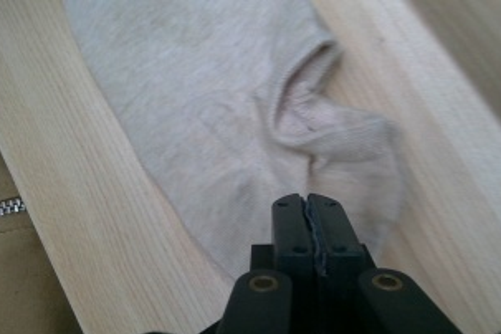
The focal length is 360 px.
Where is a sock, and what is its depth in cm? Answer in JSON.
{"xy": [197, 108], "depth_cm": 14.3}
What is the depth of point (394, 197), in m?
0.13
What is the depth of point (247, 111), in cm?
13.9
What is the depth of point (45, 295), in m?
0.16
